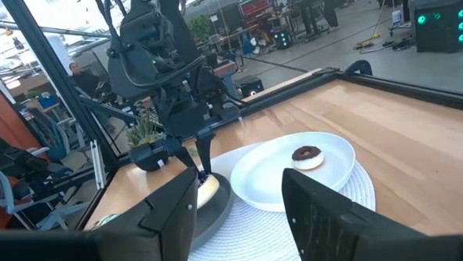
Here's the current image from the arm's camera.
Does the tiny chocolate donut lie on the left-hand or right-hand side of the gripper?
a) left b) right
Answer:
b)
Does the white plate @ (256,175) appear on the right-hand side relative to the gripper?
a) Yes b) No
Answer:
a)
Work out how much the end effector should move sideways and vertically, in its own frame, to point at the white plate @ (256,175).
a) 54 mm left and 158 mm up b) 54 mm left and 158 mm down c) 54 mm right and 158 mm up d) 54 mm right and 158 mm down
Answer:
d)
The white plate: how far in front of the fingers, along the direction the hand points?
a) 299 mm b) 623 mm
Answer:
a)
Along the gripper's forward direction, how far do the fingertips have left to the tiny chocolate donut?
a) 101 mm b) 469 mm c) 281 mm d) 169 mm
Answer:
c)
